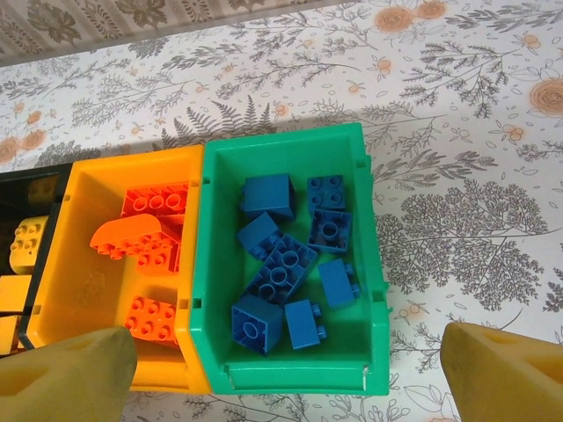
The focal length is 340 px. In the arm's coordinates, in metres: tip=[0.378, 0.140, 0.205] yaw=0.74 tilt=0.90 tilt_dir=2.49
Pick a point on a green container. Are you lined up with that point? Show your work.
Green container: pixel (290, 145)
Spot straight below the gripper: (337, 358)
Gap right in the image: about -0.018 m
Gap up in the image: about 0.146 m
Image right, in the arm's axes = (cos(yaw), sin(yaw)) = (cos(0.74), sin(0.74)) = (0.738, 0.674)
Image up, in the arm's axes = (-sin(yaw), cos(yaw)) = (-0.674, 0.738)
Move = gap right * image right + gap up * image up = -0.018 * (0.738, 0.674) + 0.146 * (-0.674, 0.738) = (-0.112, 0.096) m
Goal = tip + move = (0.378, 0.140) + (-0.112, 0.096) = (0.266, 0.236) m
Distance to move = sqrt((-0.112)^2 + 0.096^2) = 0.148 m
Lined up (within 0.02 m)? 0.148 >= 0.02, so no
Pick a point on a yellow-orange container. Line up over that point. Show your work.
Yellow-orange container: pixel (79, 264)
Spot straight below the gripper: (337, 358)
Gap right in the image: about -0.197 m
Gap up in the image: about 0.074 m
Image right, in the arm's axes = (cos(yaw), sin(yaw)) = (cos(0.74), sin(0.74)) = (0.738, 0.674)
Image up, in the arm's axes = (-sin(yaw), cos(yaw)) = (-0.674, 0.738)
Move = gap right * image right + gap up * image up = -0.197 * (0.738, 0.674) + 0.074 * (-0.674, 0.738) = (-0.195, -0.078) m
Goal = tip + move = (0.378, 0.140) + (-0.195, -0.078) = (0.183, 0.062) m
Distance to move = sqrt((-0.195)^2 + (-0.078)^2) = 0.210 m
Lined up before moving (within 0.02 m)? 0.210 >= 0.02, so no
